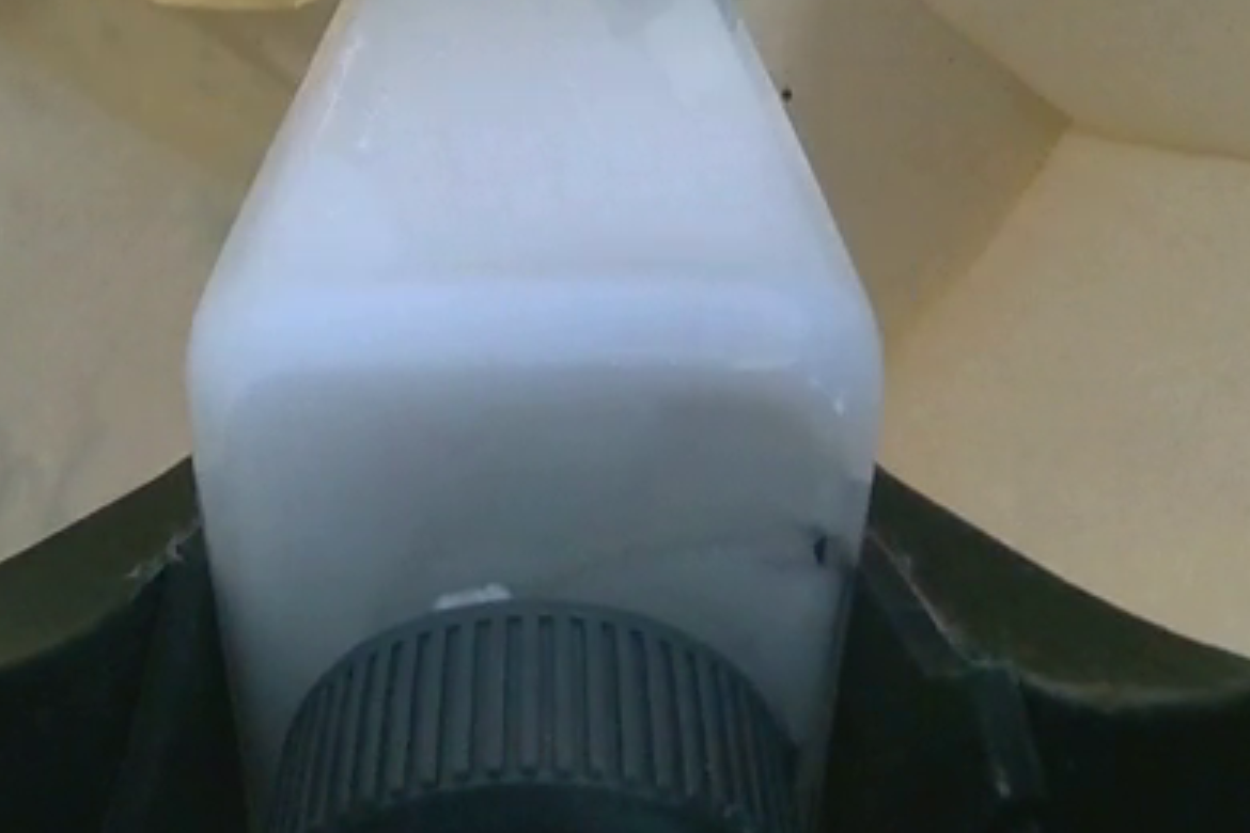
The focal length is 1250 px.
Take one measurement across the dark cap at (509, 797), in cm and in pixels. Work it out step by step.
True span ≈ 3.2 cm
Opposite edges: (274, 797), (793, 797)
Apparent span = 793 - 274 = 519 px
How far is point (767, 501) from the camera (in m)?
0.080
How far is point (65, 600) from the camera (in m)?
0.081
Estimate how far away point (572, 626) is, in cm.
7.8
